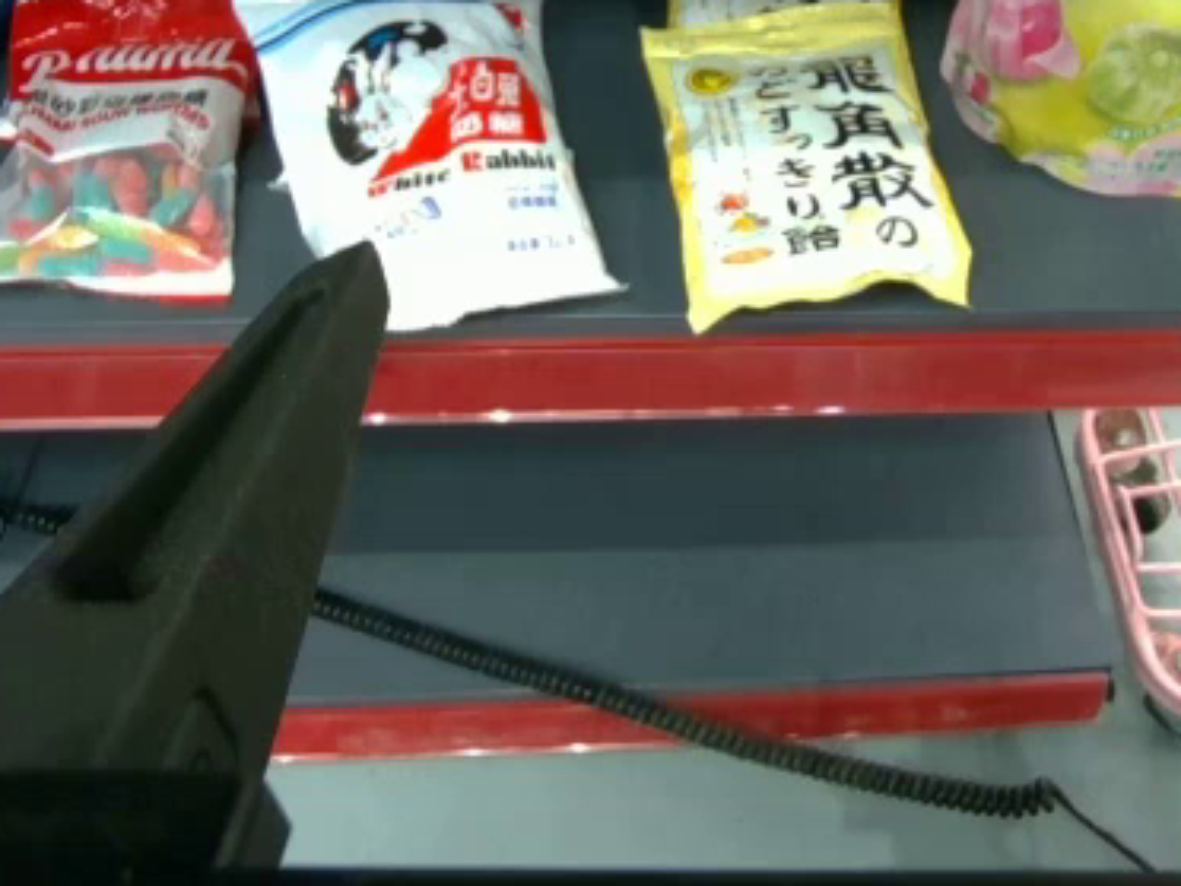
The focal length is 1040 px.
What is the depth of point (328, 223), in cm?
44.2
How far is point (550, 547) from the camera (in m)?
0.793
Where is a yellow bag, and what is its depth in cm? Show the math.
Pixel: (814, 198)
Opposite edges: (674, 190), (928, 147)
Span in pixels = √((928 − 674)² + (190 − 147)²) = 258 px
True span ≈ 12.0 cm
Depth = focal length × true span ÷ span in pixels = 1040 × 12.0 ÷ 258 = 48.4 cm
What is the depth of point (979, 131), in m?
0.525
